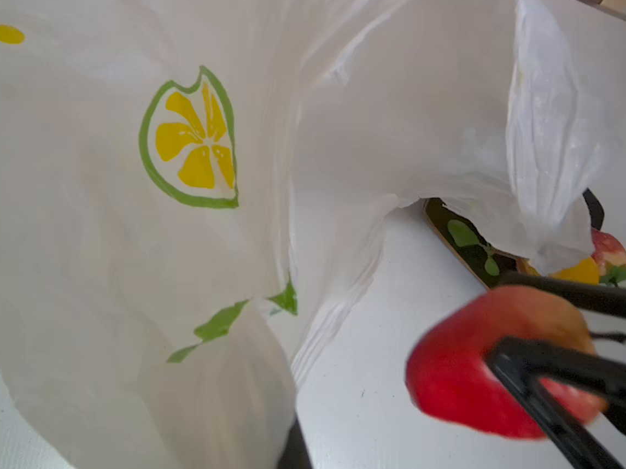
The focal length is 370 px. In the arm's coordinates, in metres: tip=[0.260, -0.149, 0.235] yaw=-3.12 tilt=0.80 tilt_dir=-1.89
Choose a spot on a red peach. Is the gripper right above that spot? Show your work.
Red peach: pixel (454, 368)
Going straight down, the gripper lands at: (170, 329)
Error right in the picture ≈ 0.094 m
Error up in the picture ≈ -0.004 m
Picture right, in the arm's axes = (cos(yaw), sin(yaw)) = (cos(-3.12), sin(-3.12)) = (-1.000, -0.022)
Picture up, in the arm's axes = (-sin(yaw), cos(yaw)) = (0.022, -1.000)
Move = error right × picture right + error up × picture up = 0.094 × (-1.000, -0.022) + (-0.004) × (0.022, -1.000) = (-0.094, 0.002) m
Target = tip + move = (0.260, -0.149) + (-0.094, 0.002) = (0.166, -0.147) m
Length of the move = √((-0.094)² + 0.002²) = 0.094 m
Lined up (within 0.02 m)? 0.094 ≥ 0.02, so no
